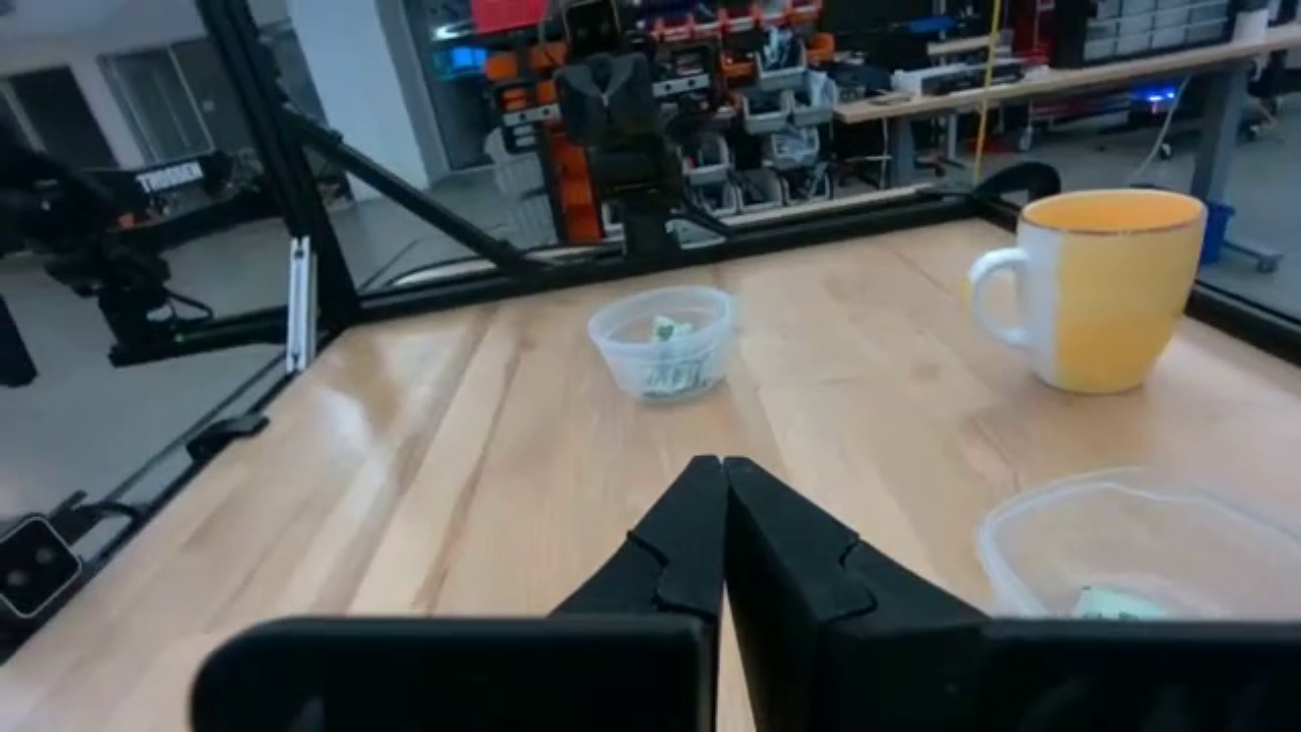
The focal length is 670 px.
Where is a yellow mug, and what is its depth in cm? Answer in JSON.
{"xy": [1100, 261], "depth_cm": 34.2}
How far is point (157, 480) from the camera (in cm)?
49.3
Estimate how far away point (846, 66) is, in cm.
240.2
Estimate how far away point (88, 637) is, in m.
0.348
